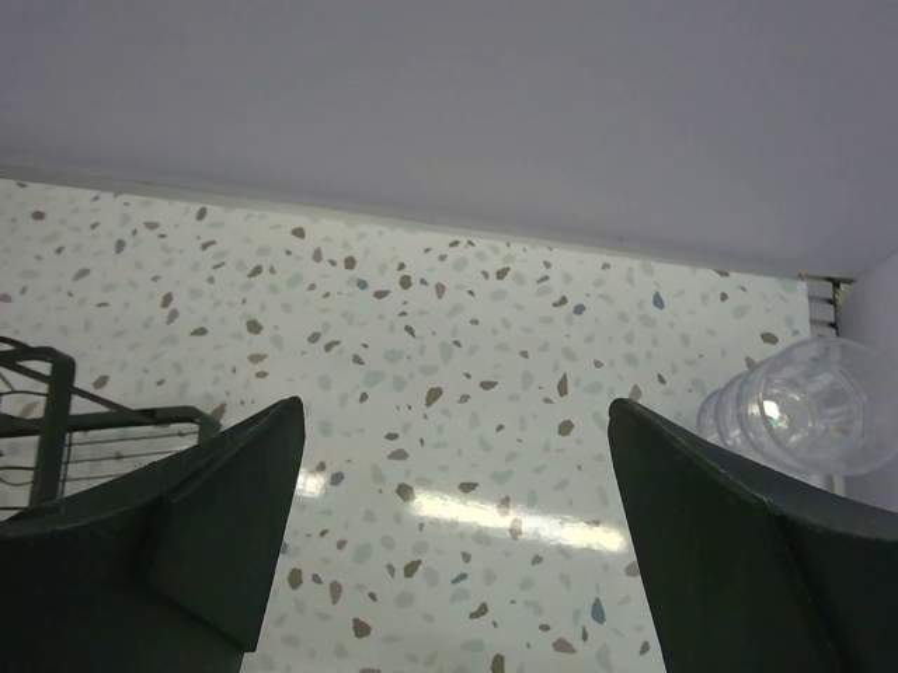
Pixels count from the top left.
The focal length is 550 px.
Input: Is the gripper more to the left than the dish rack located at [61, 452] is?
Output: no
